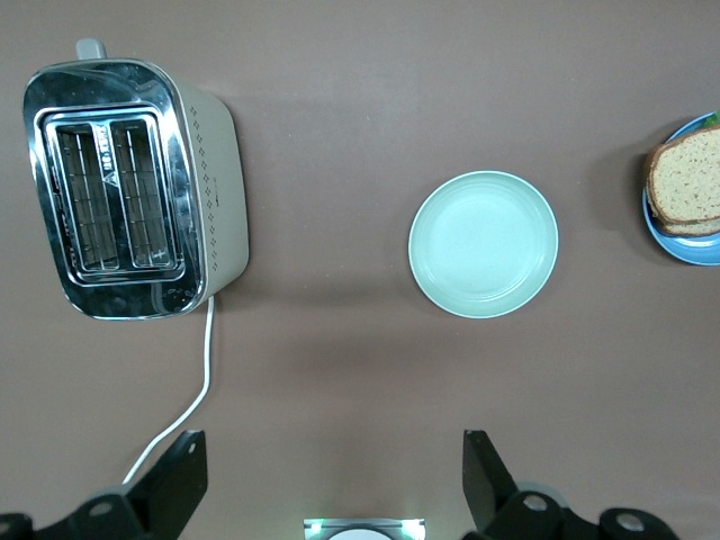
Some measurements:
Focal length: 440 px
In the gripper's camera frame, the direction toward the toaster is up.
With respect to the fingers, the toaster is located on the left.
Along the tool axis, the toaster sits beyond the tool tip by 281 mm.
